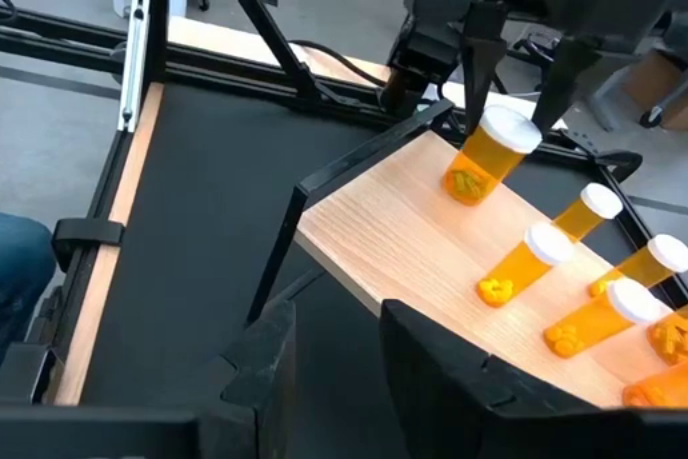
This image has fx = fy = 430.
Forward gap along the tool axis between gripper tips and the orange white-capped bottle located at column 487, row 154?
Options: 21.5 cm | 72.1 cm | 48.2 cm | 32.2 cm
21.5 cm
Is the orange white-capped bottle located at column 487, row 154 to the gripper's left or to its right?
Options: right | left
right
